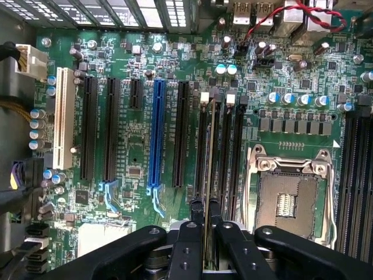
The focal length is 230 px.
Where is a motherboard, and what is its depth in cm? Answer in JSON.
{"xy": [134, 145], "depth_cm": 20.5}
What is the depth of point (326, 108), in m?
0.196
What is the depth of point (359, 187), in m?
0.194
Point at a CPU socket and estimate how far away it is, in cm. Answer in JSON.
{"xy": [288, 198], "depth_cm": 19.9}
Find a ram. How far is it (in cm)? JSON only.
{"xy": [210, 145], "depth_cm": 19.4}
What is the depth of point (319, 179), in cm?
19.5
